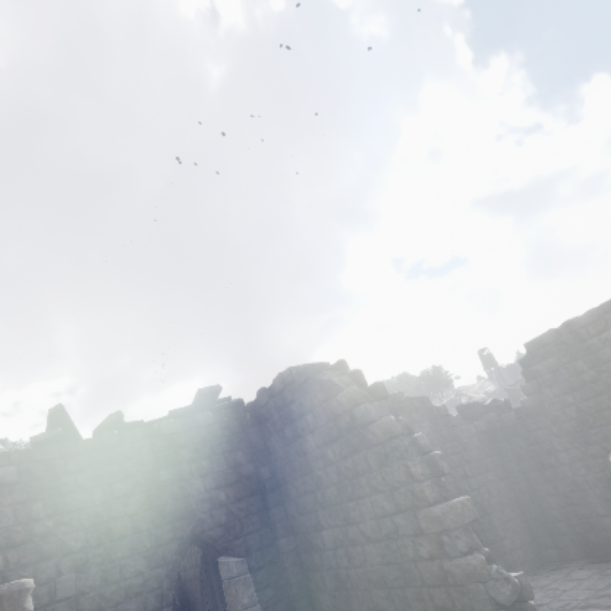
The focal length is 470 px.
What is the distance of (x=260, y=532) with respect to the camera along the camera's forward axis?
11137mm

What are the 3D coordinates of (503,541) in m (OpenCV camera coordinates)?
(6.24, 7.71, 15.20)

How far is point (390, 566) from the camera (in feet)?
28.0

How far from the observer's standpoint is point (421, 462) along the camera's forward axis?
8.42 m

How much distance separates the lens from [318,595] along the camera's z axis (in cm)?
1025

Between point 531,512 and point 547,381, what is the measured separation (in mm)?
4449

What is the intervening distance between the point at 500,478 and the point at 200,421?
36.0ft

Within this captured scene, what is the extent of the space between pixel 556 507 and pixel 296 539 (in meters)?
9.70

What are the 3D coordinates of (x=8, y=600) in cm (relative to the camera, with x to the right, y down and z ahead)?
(-419, 418, 574)

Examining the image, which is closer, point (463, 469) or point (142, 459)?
point (142, 459)

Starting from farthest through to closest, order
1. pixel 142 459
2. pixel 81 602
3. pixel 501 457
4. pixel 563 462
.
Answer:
pixel 501 457 → pixel 563 462 → pixel 142 459 → pixel 81 602

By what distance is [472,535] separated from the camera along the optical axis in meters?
7.77

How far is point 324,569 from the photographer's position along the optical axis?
10083mm

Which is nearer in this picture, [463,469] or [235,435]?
[235,435]

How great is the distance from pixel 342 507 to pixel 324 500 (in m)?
0.62

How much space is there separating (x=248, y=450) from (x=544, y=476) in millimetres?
10422

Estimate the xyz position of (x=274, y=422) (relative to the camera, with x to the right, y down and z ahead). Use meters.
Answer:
(-0.85, 3.14, 11.86)

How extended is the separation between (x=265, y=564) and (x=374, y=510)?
382 centimetres

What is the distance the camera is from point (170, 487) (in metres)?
10.6

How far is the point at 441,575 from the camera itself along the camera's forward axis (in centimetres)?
768

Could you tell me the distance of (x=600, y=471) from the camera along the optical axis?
14955 mm

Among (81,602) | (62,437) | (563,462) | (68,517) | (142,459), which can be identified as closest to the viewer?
(81,602)
